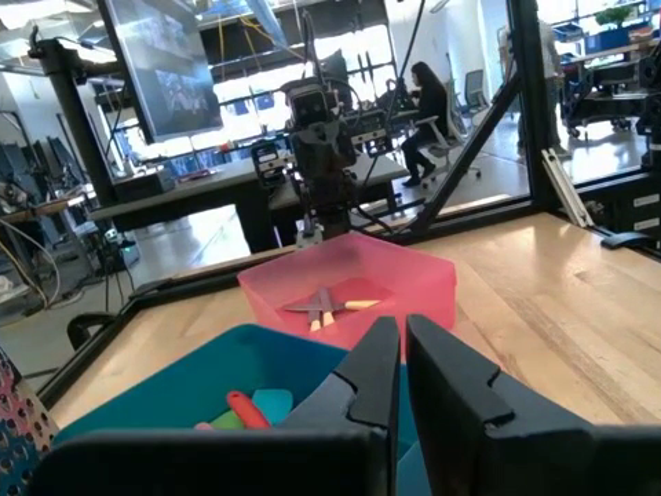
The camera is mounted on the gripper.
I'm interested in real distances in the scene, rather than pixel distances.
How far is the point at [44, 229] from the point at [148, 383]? 5.23 m
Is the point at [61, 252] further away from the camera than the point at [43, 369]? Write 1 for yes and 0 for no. 1
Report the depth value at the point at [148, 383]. 0.38 m
